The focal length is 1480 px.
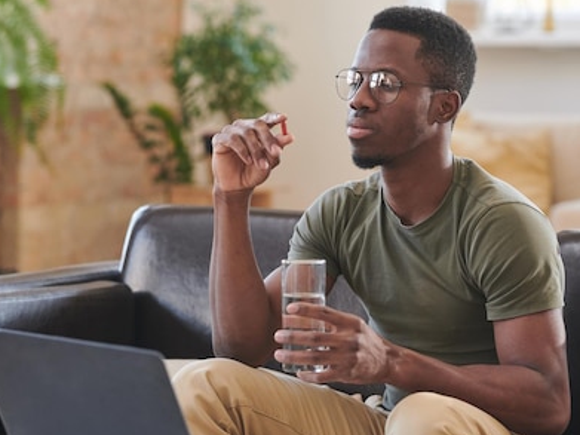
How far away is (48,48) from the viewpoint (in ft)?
18.6

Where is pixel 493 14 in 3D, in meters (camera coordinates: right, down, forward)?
(0.94, -0.94, 6.84)

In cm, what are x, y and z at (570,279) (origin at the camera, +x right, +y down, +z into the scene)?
(48, 11, 252)

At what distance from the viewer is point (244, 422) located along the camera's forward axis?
7.28ft

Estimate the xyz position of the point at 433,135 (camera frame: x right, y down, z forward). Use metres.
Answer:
(0.23, -0.13, 2.39)

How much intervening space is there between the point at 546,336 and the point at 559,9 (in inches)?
187

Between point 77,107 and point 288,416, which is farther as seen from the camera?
point 77,107

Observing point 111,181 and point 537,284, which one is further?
point 111,181

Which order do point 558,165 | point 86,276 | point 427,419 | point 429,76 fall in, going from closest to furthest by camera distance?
point 427,419
point 429,76
point 86,276
point 558,165

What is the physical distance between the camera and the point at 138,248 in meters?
3.12

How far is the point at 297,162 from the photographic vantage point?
21.7 ft

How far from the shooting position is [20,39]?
18.3ft

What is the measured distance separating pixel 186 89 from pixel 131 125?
27 centimetres

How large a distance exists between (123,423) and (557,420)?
2.55 feet

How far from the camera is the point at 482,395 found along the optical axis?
83.8 inches

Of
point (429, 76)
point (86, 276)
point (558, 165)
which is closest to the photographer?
point (429, 76)

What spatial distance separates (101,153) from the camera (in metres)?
6.27

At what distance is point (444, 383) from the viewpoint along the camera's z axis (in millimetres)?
2140

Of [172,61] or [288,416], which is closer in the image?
[288,416]

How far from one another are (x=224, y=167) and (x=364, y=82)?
0.27m

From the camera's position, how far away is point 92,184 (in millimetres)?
6215

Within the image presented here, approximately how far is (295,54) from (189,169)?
868 millimetres

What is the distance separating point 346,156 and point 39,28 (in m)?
1.57
